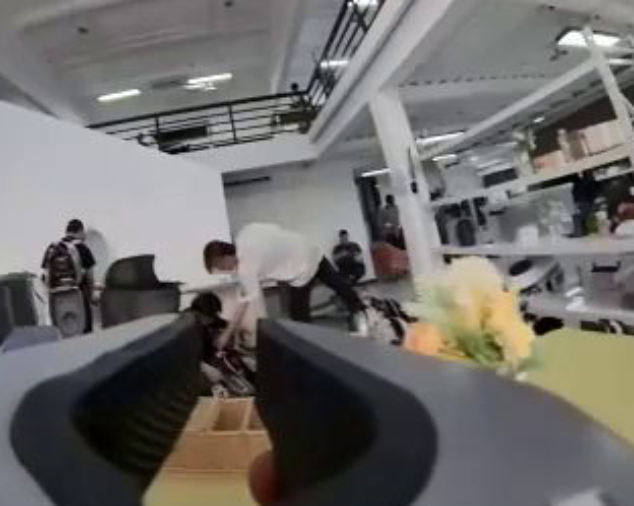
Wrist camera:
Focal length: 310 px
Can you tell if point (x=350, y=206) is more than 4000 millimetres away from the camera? Yep.
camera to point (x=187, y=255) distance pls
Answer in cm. 329.4 centimetres.
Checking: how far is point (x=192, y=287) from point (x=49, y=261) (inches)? 59.8 inches.
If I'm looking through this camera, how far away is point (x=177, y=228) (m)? 3.245 metres.
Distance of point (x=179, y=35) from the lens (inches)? 200.3 inches.
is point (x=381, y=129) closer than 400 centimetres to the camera Yep.
